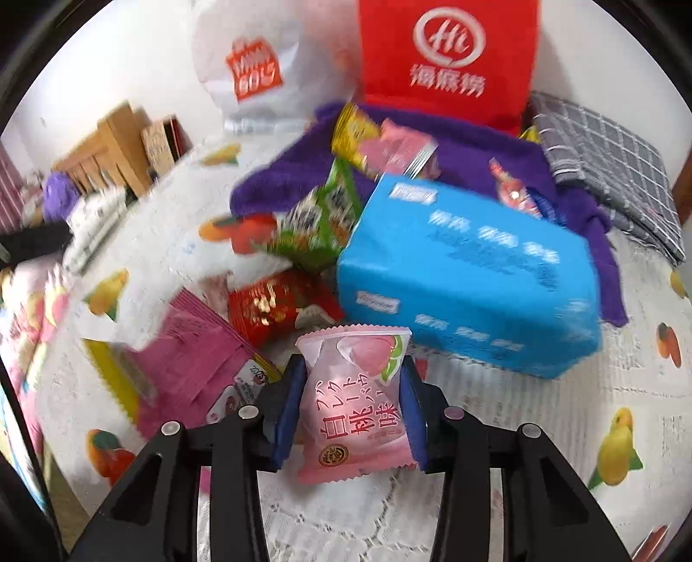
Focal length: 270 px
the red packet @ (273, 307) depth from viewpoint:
158mm.
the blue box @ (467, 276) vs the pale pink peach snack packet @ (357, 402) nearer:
The pale pink peach snack packet.
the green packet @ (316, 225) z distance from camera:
139mm.
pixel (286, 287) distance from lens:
165mm.
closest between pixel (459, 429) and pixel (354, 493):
Pixel (459, 429).
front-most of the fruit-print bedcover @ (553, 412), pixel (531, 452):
Pixel (531, 452).
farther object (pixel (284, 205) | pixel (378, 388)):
Pixel (284, 205).
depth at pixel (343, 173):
157mm.
